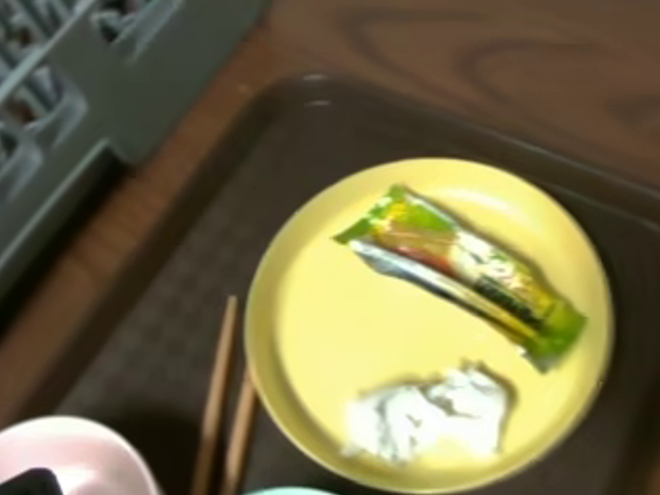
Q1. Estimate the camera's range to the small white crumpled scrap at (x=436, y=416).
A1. 31.5 centimetres.

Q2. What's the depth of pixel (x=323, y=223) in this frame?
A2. 38.7 centimetres.

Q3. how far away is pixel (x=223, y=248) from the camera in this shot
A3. 41.2 centimetres.

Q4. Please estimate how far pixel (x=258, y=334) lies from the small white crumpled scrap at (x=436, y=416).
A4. 10.4 centimetres.

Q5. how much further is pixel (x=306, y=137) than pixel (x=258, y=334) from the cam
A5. 7.9 centimetres.

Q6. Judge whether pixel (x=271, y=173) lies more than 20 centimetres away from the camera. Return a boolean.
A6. True

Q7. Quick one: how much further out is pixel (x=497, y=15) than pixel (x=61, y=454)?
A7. 12.4 centimetres.

